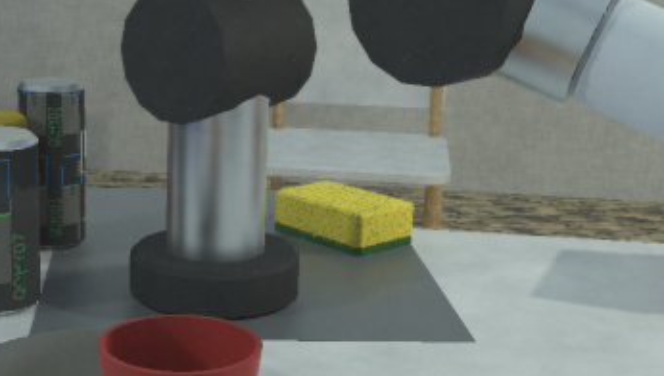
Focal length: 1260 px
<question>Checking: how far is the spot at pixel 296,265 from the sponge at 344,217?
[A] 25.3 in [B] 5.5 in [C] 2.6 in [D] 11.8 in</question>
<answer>B</answer>
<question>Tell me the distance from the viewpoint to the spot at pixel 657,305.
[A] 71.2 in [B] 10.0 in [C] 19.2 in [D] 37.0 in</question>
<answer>D</answer>
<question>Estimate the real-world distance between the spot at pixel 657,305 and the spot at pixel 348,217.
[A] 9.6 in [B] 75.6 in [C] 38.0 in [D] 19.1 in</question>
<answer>A</answer>
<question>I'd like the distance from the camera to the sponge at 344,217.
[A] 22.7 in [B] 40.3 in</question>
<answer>B</answer>
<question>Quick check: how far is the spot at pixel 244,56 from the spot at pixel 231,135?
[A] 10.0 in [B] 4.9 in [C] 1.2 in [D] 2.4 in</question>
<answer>D</answer>
